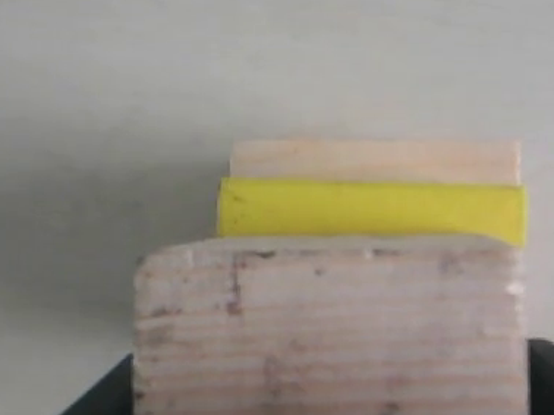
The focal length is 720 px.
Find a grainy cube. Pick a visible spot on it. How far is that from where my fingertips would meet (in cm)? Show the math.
Where the fingertips would meet: at (343, 399), depth ≈ 12.0 cm
Grainy cube: at (330, 402), depth ≈ 9.3 cm
Ahead = object depth - fingertip depth = 9.3 - 12.0 = -2.7 cm
Right of the fingertips ≈ -0.2 cm
Down from the fingertips ≈ -0.7 cm
Total distance = sqrt(ahead^2 + right^2 + down^2) = sqrt((-2.7)^2 + (-0.2)^2 + (-0.7)^2) = 2.8 cm
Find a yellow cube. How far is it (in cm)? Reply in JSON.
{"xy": [370, 207], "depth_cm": 14.3}
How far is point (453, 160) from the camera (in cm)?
20.2
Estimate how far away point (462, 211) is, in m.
0.142
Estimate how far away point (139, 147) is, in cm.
29.2
